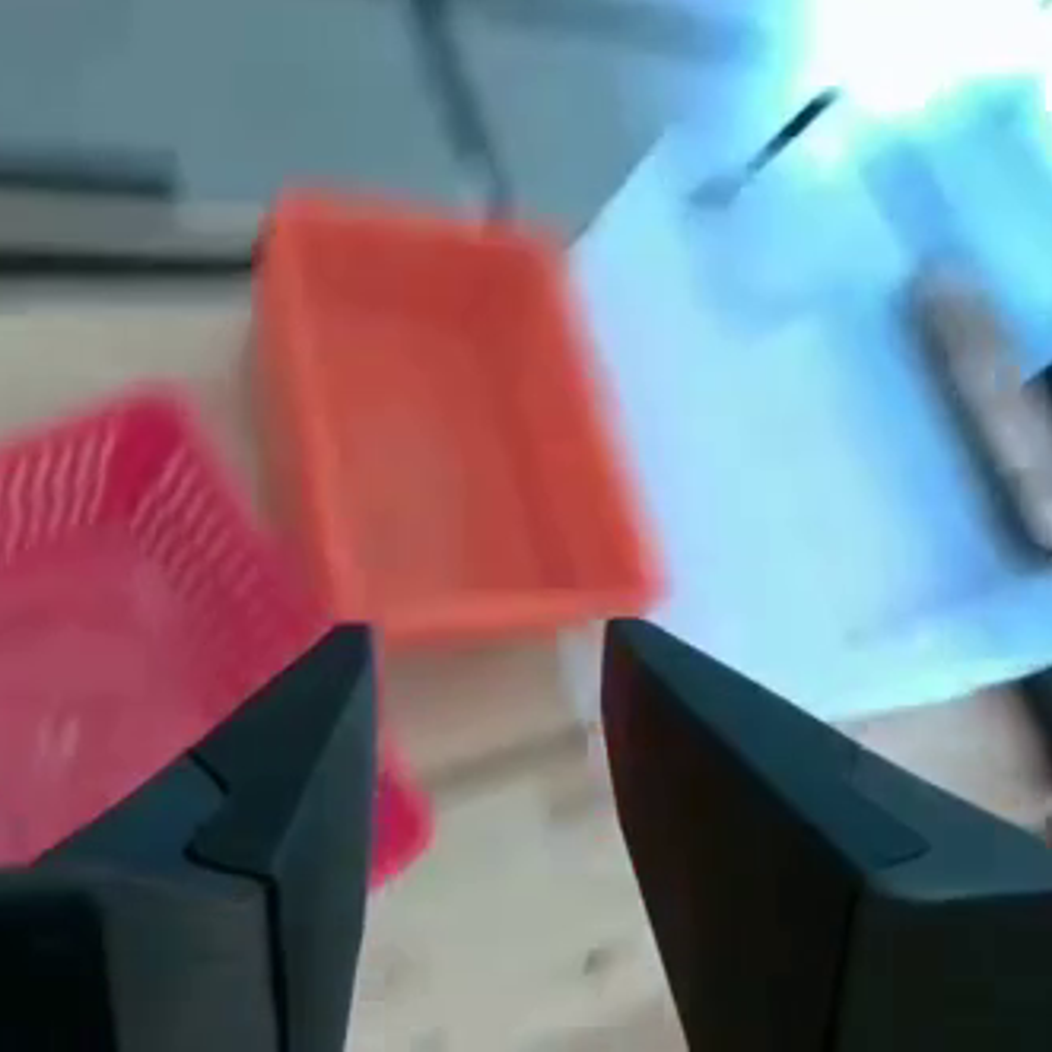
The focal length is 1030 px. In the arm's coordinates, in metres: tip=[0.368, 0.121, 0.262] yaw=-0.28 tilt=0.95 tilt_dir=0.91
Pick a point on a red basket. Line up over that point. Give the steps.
Red basket: pixel (55, 621)
Where the gripper would land: (31, 933)
Gap right in the picture ≈ -0.015 m (measured parallel to the ground, though from here the point appears right of the landing spot)
Gap up in the picture ≈ 0.085 m
Picture right, in the arm's axes = (cos(yaw), sin(yaw)) = (cos(-0.28), sin(-0.28)) = (0.961, -0.276)
Picture up, in the arm's axes = (-sin(yaw), cos(yaw)) = (0.276, 0.961)
Move = gap right × picture right + gap up × picture up = -0.015 × (0.961, -0.276) + 0.085 × (0.276, 0.961) = (0.009, 0.086) m
New position = tip + move = (0.368, 0.121) + (0.009, 0.086) = (0.377, 0.207) m
Length of the move = √(0.009² + 0.086²) = 0.086 m
Lined up before the move (within 0.02 m)? 0.086 ≥ 0.02, so no
